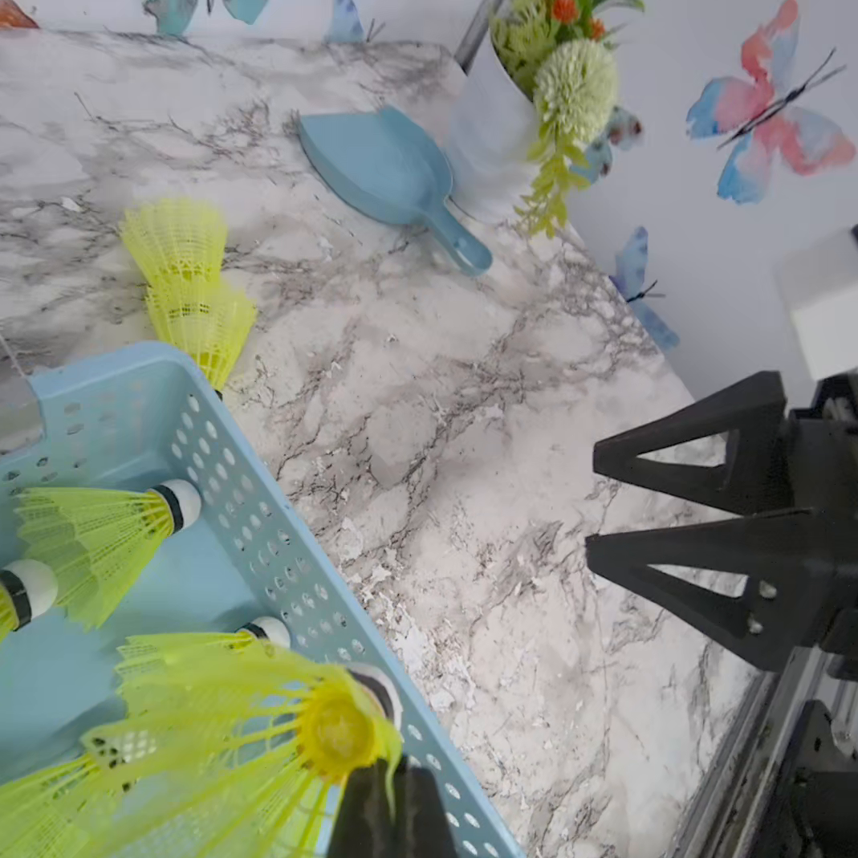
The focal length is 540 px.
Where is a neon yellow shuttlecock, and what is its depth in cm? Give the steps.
Position in the image: (172, 231)
Endpoints: (123, 241), (226, 238)
Size in pixels = √((226 − 123)² + (241 − 238)²) = 103 px
Real size ≈ 5.9 cm
Depth = focal length × real size / size in pixels = 540 × 5.9 / 103 = 30.9 cm
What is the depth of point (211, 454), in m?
0.271
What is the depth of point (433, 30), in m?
0.621
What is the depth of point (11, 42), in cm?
37.3
